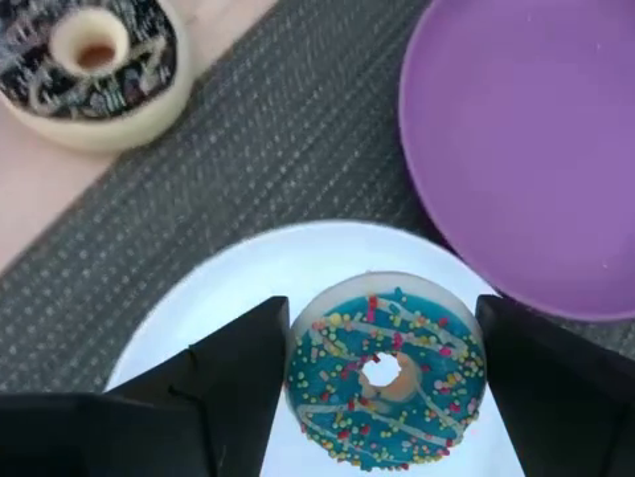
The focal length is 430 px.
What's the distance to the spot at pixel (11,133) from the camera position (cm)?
Roughly 20.4 cm.
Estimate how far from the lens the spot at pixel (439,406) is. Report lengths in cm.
Roughly 9.0 cm.
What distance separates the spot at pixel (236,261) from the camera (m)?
Roughly 0.185 m.
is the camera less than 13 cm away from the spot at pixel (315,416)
Yes.
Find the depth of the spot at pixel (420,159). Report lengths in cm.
Roughly 20.3 cm.
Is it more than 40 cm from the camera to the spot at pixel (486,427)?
No.
